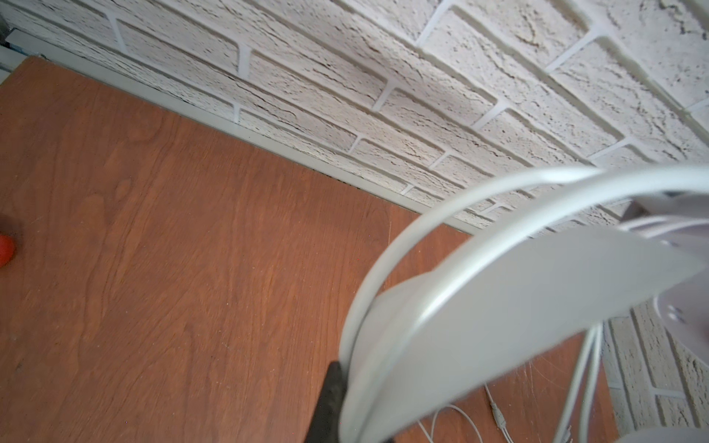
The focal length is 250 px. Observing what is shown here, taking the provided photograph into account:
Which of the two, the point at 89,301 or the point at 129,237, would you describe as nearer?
the point at 89,301

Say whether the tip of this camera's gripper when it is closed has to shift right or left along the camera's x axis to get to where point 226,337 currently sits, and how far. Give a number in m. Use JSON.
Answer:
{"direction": "left", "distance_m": 0.144}

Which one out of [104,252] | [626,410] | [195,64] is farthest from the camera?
[626,410]

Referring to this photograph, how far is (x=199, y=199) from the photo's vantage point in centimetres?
33.1

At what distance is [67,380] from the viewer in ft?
0.773

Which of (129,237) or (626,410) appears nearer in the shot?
(129,237)

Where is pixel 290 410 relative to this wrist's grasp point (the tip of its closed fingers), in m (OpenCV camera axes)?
(-0.069, 0.152, 0.207)

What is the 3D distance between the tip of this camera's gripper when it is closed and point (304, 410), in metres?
0.269

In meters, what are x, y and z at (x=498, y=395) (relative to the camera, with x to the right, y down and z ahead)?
(0.260, 0.266, 0.431)

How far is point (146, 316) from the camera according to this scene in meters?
0.273

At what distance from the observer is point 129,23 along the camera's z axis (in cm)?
29.4

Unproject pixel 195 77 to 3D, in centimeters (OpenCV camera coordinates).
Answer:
(-21.1, -19.8, 34.4)

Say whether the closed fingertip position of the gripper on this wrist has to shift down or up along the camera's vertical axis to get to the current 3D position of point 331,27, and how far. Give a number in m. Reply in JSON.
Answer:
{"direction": "up", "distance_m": 0.256}

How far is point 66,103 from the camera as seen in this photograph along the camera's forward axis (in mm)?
303

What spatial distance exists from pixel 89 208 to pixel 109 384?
7.05 inches

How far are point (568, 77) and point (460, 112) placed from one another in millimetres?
110

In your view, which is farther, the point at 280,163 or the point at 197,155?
the point at 280,163

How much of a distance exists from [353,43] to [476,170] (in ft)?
0.896

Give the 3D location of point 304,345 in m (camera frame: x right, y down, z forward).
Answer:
(-0.058, 0.142, 0.330)

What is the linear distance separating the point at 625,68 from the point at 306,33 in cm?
33.8

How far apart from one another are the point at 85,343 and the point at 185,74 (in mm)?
322

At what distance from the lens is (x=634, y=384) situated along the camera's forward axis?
557 mm

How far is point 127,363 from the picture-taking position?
25.6 centimetres

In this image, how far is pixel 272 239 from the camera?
0.354 m

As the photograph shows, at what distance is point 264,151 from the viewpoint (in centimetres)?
38.9

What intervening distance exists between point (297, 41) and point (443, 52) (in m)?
0.164

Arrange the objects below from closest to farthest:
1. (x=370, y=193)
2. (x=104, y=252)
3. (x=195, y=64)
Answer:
(x=104, y=252)
(x=195, y=64)
(x=370, y=193)
